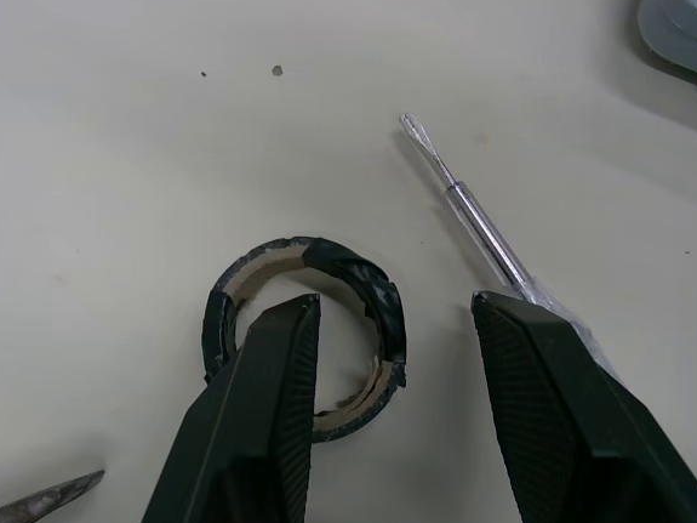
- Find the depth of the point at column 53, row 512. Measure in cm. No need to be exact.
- 10 cm or so.
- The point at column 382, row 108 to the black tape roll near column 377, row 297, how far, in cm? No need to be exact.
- I'd say 5 cm.
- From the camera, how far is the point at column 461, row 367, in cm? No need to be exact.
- The camera is 10 cm from the point at column 461, row 367.
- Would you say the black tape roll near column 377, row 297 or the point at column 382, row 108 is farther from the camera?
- The point at column 382, row 108, I'd say.
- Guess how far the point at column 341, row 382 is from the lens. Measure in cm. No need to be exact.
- The camera is 10 cm from the point at column 341, row 382.
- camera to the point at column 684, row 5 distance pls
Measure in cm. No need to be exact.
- Roughly 11 cm from the viewpoint.
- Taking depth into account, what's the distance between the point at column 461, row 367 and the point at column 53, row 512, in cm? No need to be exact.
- ~9 cm
